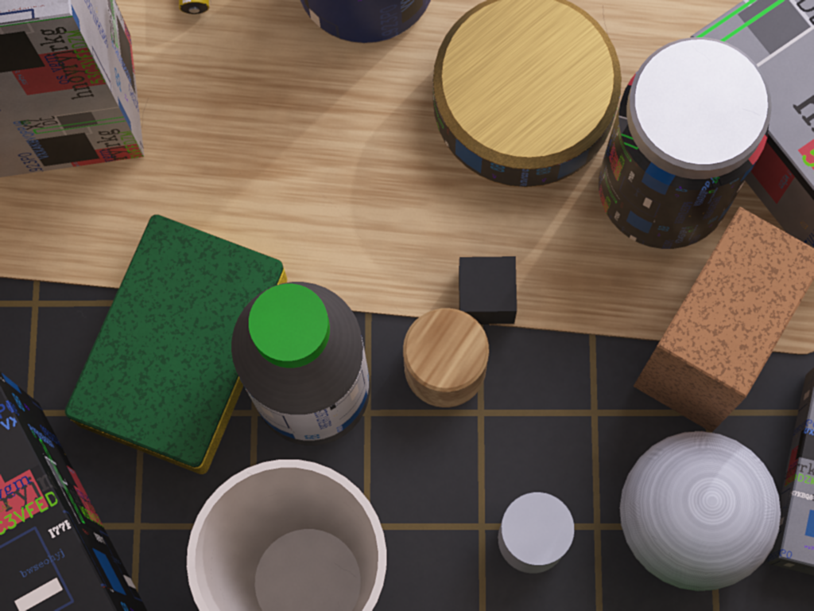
What is the depth value of the spot at pixel (110, 207)? Tell me briefly.
Answer:
Maybe 78.0 cm.
The spot at pixel (550, 402) is less than 38 cm from camera, true?
Answer:
No
I'm wondering how far the ball at (699, 511) is from the can at (525, 90). Tell me briefly.
Answer:
roughly 20.5 cm
What is the distance between the jar at (684, 142) and the box at (729, 321), measured point to point? Tell me briefly.
Answer:
The distance is about 7.5 cm.
Quick one: depth of the jar at (684, 142)? Tell me briefly.
Answer:
About 66.5 cm from the camera.
In this picture, how far from the camera is the can at (525, 90)? Tell me briefly.
Answer:
It's about 75.4 cm away.
